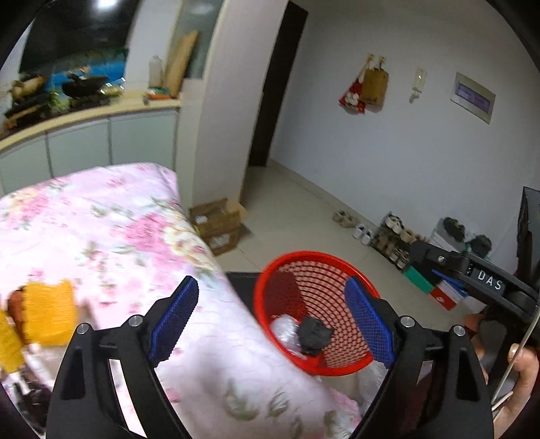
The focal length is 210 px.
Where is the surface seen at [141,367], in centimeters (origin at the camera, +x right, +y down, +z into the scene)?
(-4.0, 4.5, 4.4)

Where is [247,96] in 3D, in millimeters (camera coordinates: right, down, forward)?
(-104, -614, 860)

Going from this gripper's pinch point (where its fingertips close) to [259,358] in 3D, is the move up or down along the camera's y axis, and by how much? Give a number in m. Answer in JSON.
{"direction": "down", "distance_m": 0.094}

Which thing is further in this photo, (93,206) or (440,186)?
(440,186)

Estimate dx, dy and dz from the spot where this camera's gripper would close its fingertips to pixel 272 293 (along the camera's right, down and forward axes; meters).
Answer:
(0.005, 0.088, 0.222)

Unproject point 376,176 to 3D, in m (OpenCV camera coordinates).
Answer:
(0.942, -0.423, 1.638)

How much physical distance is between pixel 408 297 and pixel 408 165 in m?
1.045

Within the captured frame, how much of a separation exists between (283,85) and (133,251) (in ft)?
7.585

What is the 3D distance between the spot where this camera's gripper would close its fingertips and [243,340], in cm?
9.9

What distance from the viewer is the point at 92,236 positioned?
218mm

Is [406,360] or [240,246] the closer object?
[406,360]

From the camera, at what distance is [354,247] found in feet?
5.096

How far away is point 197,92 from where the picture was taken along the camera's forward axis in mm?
751

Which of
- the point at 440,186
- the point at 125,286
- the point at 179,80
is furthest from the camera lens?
the point at 440,186

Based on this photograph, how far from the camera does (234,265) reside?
1139 mm

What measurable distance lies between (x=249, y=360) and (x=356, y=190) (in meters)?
1.912

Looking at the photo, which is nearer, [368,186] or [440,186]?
[440,186]

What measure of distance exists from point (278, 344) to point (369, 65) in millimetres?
2052

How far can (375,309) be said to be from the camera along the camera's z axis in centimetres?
7.8

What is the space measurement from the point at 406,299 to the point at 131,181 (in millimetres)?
1646

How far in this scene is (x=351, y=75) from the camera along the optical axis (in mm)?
1434

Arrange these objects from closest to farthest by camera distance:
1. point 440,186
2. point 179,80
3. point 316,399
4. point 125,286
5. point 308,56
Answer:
point 316,399
point 125,286
point 179,80
point 440,186
point 308,56

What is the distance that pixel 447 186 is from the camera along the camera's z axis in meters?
1.190

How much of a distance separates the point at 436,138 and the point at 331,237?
1.218m

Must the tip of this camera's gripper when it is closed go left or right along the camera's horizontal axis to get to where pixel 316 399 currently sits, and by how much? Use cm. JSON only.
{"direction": "right", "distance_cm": 4.5}

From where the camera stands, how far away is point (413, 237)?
135.9 cm

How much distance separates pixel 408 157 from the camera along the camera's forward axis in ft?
4.491
